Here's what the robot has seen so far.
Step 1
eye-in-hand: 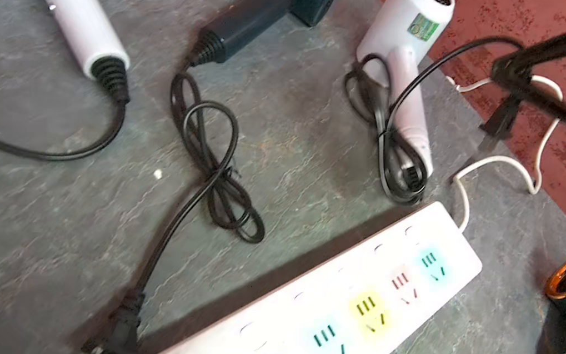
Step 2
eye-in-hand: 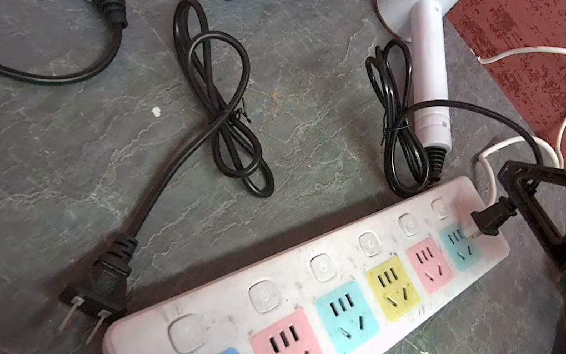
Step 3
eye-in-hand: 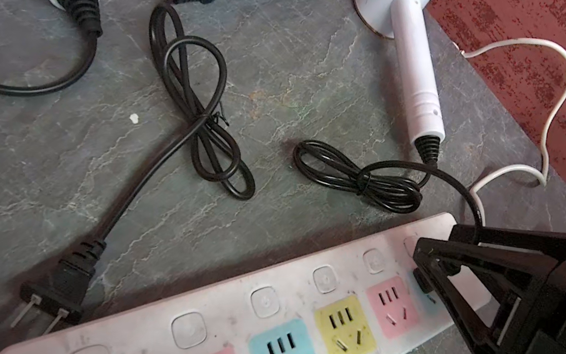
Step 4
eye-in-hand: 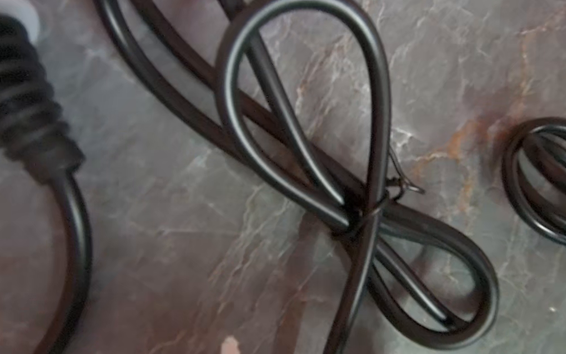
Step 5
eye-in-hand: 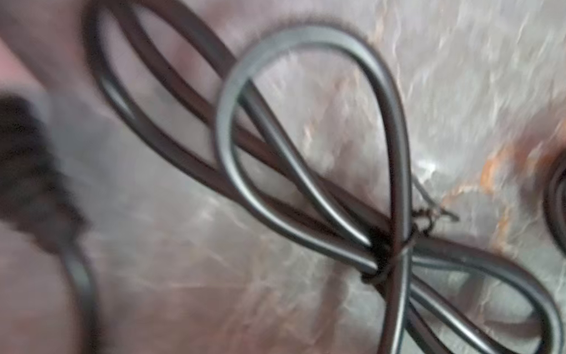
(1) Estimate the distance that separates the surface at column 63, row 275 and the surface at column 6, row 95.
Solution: 0.043 metres.
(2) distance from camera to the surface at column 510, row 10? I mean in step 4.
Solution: 0.131 metres.
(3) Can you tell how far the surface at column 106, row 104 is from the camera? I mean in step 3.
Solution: 0.274 metres.
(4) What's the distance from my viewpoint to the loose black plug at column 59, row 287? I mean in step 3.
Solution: 0.198 metres.
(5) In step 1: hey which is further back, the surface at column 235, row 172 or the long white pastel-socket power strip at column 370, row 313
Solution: The surface at column 235, row 172.
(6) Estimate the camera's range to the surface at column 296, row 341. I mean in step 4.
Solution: 0.107 metres.
